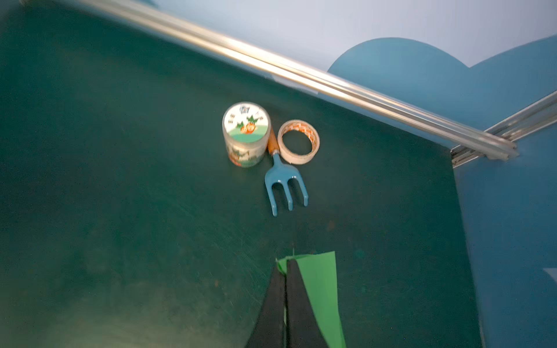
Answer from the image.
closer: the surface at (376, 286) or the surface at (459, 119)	the surface at (376, 286)
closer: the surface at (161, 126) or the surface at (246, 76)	the surface at (161, 126)
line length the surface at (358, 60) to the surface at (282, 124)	205 mm
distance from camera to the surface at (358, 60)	418 mm
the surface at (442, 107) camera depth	438 mm
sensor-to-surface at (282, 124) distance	448 mm
